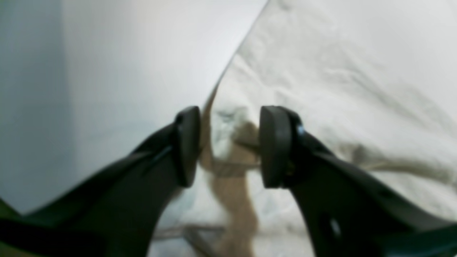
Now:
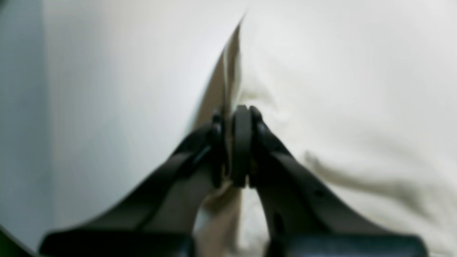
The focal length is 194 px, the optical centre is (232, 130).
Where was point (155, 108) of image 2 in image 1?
[193, 78]
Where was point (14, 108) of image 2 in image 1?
[40, 74]
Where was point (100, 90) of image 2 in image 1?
[132, 56]
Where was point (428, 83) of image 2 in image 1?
out of view
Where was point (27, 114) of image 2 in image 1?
[54, 81]
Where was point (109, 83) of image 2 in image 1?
[142, 48]
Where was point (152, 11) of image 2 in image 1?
out of view
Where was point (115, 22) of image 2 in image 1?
out of view
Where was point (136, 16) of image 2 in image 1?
out of view
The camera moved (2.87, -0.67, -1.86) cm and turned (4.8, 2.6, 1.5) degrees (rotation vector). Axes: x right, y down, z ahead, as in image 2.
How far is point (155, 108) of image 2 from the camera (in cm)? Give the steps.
In image 1: (193, 78)
Lens distortion: small
With the camera's turn undone = (193, 78) rotated by (-4.8, -2.6, -1.5) degrees = (183, 96)
Parallax in x = 183 - 155 = 28 px
Pixels from centre = 183 - 232 = -49 px
Depth = (focal length * move right - pixels from centre * move ahead) / parallax = (194 * 2.87 - (-49) * (-1.86)) / 28 = (556.78 - 91.14) / 28 = 465.64 / 28 = 16.6 cm
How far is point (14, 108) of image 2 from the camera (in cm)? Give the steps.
In image 1: (40, 74)
Lens distortion: too large to triangulate
Depth by eye: about 14.4 cm
